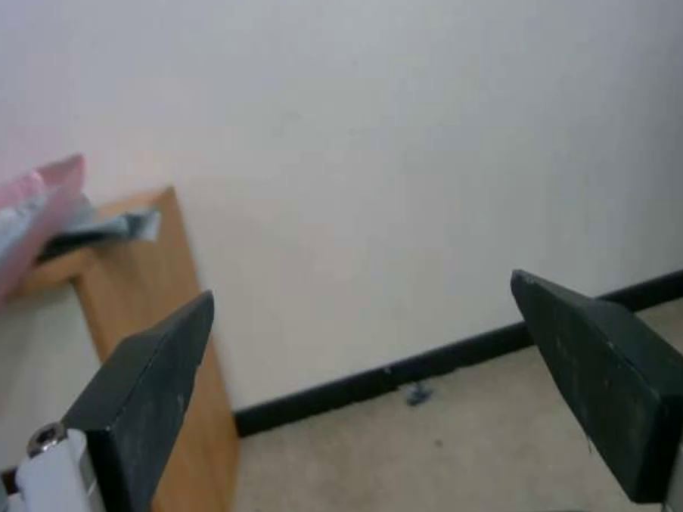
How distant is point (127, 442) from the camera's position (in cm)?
7.5

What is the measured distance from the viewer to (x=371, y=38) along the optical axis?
687mm

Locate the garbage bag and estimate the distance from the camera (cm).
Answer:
[17,223], 34.9 cm

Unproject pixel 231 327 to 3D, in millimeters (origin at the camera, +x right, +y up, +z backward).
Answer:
(-232, -112, -768)

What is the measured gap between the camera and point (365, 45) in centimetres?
68.9

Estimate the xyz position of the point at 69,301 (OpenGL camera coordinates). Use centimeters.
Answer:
(-29.2, -3.6, -38.3)

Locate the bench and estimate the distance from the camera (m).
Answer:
(160, 299), 0.552 m

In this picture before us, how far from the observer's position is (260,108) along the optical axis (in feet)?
2.240

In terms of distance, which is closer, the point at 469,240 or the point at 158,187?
the point at 158,187

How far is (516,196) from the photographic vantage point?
0.807 metres

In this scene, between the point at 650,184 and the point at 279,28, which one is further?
the point at 650,184

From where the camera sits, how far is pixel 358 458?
2.377ft

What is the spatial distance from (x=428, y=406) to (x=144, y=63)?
75.6 centimetres

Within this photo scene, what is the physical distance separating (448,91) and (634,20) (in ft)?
1.354

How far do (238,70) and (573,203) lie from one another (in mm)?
753

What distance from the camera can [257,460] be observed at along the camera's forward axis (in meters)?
0.762

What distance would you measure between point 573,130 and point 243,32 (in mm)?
699

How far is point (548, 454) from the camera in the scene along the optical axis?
0.664 m
